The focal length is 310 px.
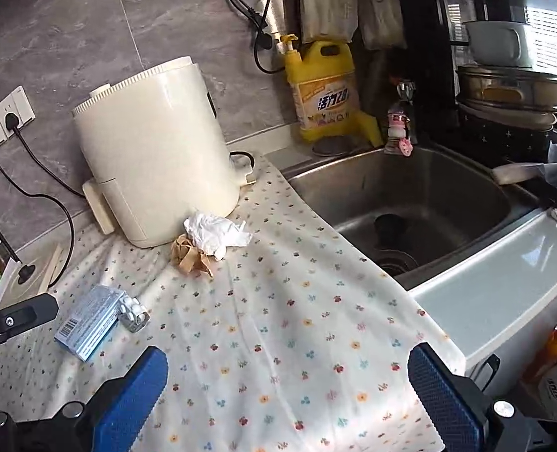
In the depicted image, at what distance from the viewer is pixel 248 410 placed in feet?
0.703

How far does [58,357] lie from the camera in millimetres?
309

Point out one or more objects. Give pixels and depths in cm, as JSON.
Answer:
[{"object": "steel sink", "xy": [406, 202], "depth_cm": 58.8}, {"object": "crumpled white tissue", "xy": [214, 233], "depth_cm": 39.1}, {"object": "cream appliance", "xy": [159, 151], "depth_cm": 37.6}, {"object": "blue medicine box", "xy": [89, 316], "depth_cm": 32.4}, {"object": "yellow detergent jug", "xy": [325, 92], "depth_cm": 57.5}, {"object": "pill blister pack", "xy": [133, 313], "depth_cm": 31.4}]

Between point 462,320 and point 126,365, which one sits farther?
point 126,365

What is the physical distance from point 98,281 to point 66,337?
139mm

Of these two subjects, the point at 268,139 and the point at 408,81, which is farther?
the point at 268,139

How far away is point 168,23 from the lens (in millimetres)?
488

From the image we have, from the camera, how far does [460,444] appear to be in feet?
0.184

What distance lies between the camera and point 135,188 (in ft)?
1.287

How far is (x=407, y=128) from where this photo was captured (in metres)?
0.453

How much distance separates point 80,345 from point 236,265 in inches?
8.73

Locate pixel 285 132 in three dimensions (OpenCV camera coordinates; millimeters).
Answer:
(15, -210, 663)

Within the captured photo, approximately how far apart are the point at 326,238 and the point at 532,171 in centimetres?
31.4

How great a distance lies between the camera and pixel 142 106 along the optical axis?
1.120ft

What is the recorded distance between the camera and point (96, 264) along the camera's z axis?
47.6 cm

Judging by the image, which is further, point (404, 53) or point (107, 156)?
point (404, 53)

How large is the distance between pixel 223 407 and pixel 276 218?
0.261 m

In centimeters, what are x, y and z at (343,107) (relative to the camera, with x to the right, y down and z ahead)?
(13.4, -25.1, 59.8)
